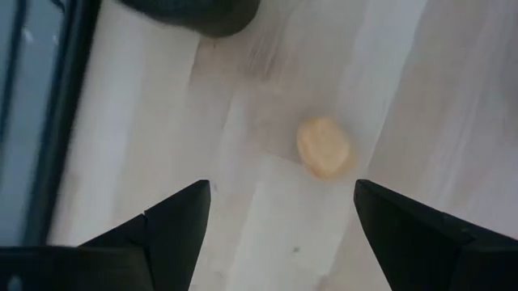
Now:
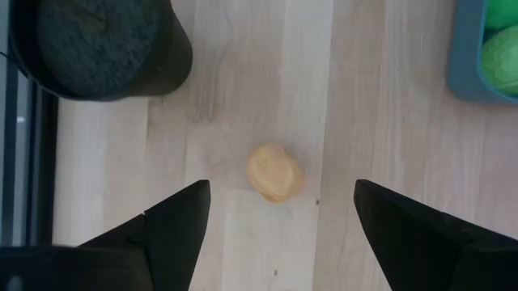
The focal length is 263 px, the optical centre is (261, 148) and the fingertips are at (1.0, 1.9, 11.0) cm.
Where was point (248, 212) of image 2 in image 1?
[285, 183]
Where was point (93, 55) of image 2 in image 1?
out of view
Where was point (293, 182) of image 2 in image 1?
[345, 160]
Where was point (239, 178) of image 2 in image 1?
[283, 146]
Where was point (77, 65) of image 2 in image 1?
out of view
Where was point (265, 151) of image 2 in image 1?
[322, 124]
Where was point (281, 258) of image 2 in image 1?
[306, 236]
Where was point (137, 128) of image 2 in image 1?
[180, 69]
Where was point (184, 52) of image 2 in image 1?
out of view
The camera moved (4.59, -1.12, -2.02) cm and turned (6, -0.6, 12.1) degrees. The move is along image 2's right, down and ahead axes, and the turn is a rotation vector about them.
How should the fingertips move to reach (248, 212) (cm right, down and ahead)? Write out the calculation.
In image 1: (285, 183)
Lens distortion: small
With the camera's turn undone = (285, 183) rotated by (-6, 0.6, -12.1) degrees = (298, 205)
Shift in x = 298 − 248 = 50 px
Pixels from centre = 298 − 261 = 37 px
Depth = (focal length × move right − pixels from centre × move ahead) / shift = (263 × 4.59 − 37 × (-2.02)) / 50 = (1207.17 − (-74.74)) / 50 = 1281.91 / 50 = 25.6 cm
Right of the camera = (x − centre x) × depth / focal length = (248 − 261) × 25.6 / 263 = -1.3 cm
Down from the camera = (y − centre y) × depth / focal length = (212 − 148) × 25.6 / 263 = 6.2 cm
From the fingertips = (right, down, depth) − fingertips = (-1.3, 6.2, 25.6) − (1.0, 1.9, 11.0) = (-2.3, 4.3, 14.6) cm
Would closing now pinch that exact spot? no
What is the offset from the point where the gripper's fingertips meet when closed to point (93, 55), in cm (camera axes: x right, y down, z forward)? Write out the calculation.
In image 1: out of view, so can't triangulate
Depth ≈ 19.3 cm
Right of the camera ≈ -12.5 cm
Down from the camera ≈ -6.9 cm
From the fingertips = (right, down, depth) − fingertips = (-12.5, -6.9, 19.3) − (1.0, 1.9, 11.0) = (-13.5, -8.8, 8.3) cm
Would closing now pinch that exact spot? no
